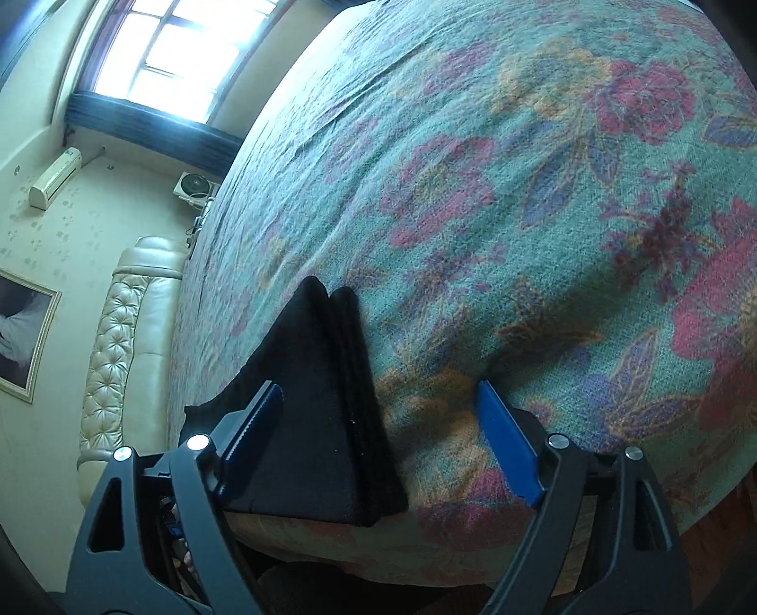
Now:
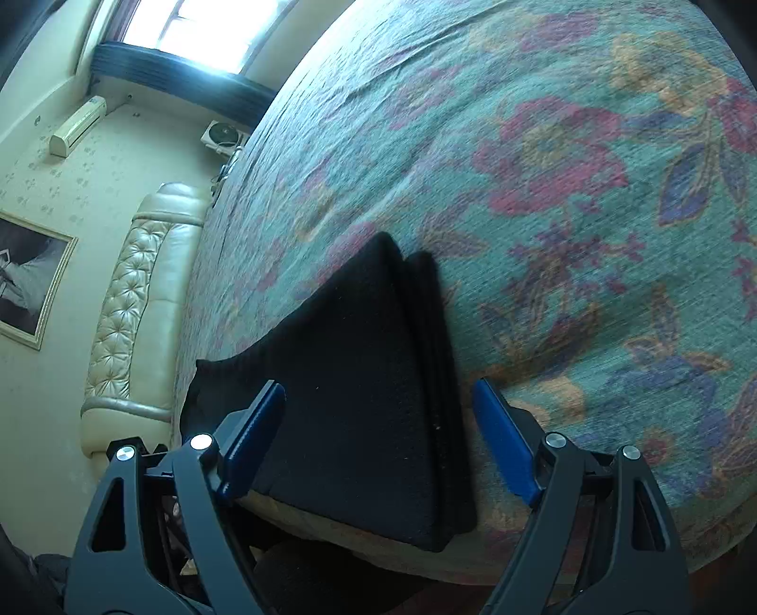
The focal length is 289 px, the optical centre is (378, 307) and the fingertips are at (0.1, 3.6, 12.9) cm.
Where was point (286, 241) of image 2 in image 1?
[252, 290]
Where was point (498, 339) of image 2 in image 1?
[395, 347]
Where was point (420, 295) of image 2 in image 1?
[342, 321]
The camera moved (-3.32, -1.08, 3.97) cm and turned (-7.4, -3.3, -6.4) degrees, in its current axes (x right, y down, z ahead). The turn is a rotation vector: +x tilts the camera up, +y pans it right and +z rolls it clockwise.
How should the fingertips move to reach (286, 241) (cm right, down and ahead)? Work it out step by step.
Same point in image 1: (252, 290)
Lens distortion: too large to triangulate
Depth ≈ 32.7 cm
Right of the camera ≈ -11.0 cm
Down from the camera ≈ -7.8 cm
Offset = (right, down, depth) − fingertips = (-11.0, -7.8, 32.7) − (0.1, 3.6, 12.9) = (-11.1, -11.4, 19.8) cm
Would the fingertips close on that exact spot? no
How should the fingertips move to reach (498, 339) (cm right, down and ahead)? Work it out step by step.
Same point in image 1: (395, 347)
Lens distortion: too large to triangulate
Depth ≈ 11.6 cm
Right of the camera ≈ 5.1 cm
Down from the camera ≈ 1.4 cm
Offset = (right, down, depth) − fingertips = (5.1, 1.4, 11.6) − (0.1, 3.6, 12.9) = (5.0, -2.2, -1.3) cm
Would the fingertips close on that exact spot? no
